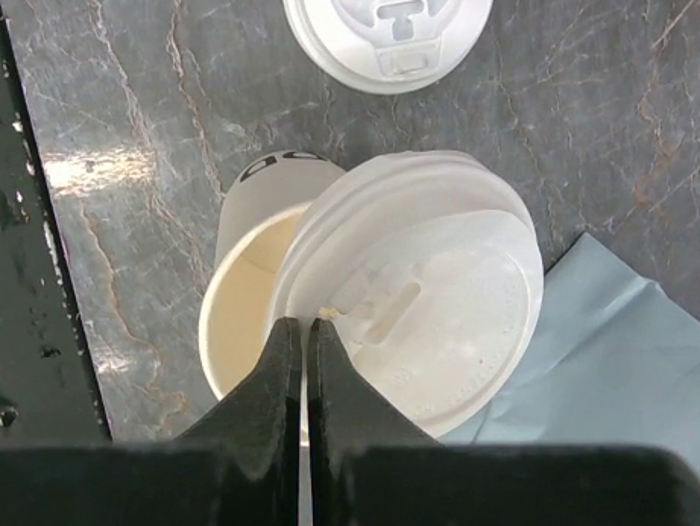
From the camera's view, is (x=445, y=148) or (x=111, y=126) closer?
(x=111, y=126)

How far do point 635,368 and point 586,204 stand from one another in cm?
10.1

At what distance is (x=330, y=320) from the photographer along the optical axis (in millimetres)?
148

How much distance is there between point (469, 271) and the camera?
0.16 m

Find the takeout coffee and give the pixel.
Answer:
(251, 269)

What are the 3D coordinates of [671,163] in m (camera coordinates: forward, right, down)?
(0.324, 0.172, -0.053)

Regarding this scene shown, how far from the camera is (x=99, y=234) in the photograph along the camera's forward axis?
268 mm

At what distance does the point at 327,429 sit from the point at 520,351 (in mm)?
115

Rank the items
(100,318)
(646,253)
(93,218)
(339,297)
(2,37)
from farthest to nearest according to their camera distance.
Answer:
1. (646,253)
2. (100,318)
3. (93,218)
4. (2,37)
5. (339,297)

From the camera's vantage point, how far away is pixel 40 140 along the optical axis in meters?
0.24

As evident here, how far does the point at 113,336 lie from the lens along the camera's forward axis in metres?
0.29

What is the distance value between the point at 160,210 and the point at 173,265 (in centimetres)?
2.9

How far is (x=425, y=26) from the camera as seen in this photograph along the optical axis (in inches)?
9.49

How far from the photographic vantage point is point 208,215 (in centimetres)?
27.7

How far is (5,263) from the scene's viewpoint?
0.26 meters

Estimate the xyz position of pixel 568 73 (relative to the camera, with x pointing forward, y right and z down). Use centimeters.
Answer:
(28.8, 10.5, -9.1)

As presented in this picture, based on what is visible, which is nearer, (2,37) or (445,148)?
(2,37)

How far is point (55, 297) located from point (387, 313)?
19.1cm
